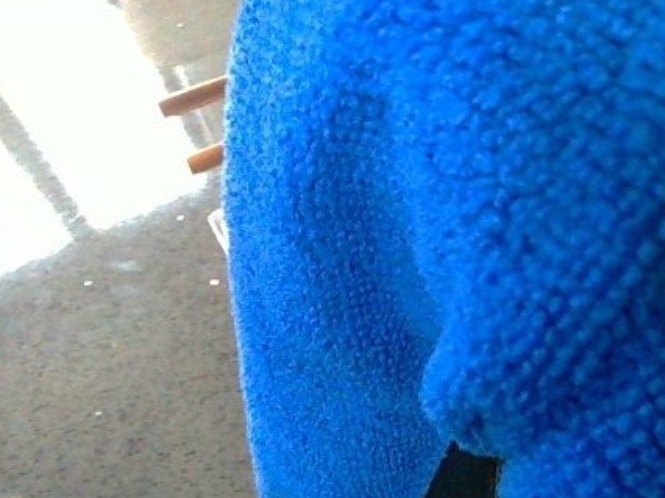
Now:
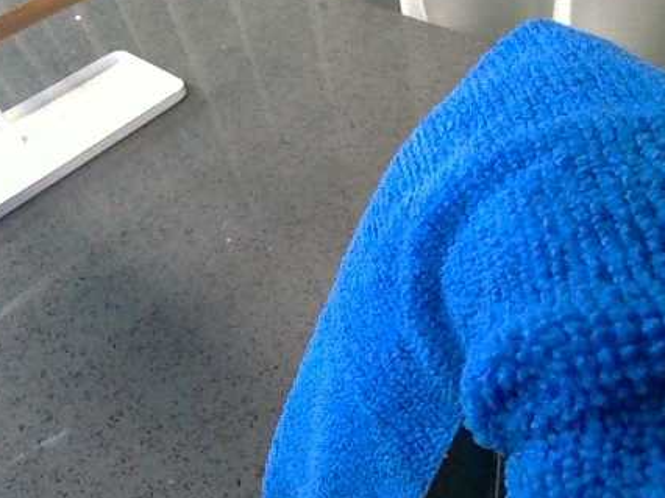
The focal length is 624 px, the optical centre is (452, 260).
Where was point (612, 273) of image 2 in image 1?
moved
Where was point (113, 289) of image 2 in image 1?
hidden
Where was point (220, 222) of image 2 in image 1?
hidden
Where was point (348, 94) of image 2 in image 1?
hidden
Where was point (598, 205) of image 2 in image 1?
moved
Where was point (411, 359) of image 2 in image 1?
moved
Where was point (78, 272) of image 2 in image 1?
hidden
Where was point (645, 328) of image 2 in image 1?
moved
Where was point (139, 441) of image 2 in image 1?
out of view
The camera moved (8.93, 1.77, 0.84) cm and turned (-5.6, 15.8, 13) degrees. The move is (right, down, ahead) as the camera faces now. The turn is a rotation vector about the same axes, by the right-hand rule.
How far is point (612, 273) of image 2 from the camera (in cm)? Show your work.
Same point in image 1: it moved, so can't triangulate
Estimated depth ≈ 6.3 cm
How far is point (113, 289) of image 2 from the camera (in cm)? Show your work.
Same point in image 1: hidden, so can't triangulate
Estimated depth ≈ 40.9 cm
